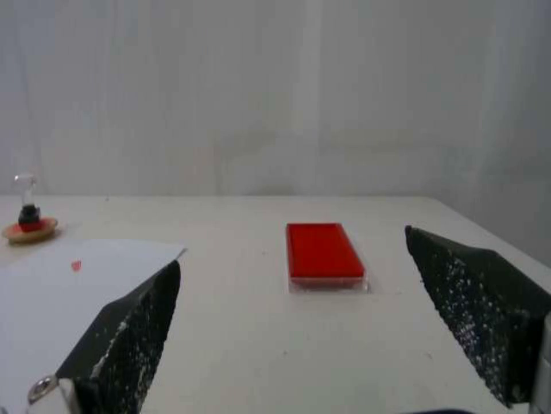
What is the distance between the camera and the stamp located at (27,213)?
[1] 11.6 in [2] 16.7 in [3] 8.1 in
2
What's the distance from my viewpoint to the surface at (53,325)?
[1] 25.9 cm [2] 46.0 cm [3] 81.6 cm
1
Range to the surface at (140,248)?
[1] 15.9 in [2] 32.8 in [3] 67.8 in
1
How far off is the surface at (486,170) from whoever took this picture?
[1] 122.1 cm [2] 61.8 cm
2
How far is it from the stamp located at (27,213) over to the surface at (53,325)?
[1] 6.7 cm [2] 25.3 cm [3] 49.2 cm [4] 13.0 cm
2
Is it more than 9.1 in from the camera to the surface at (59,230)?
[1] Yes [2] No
1
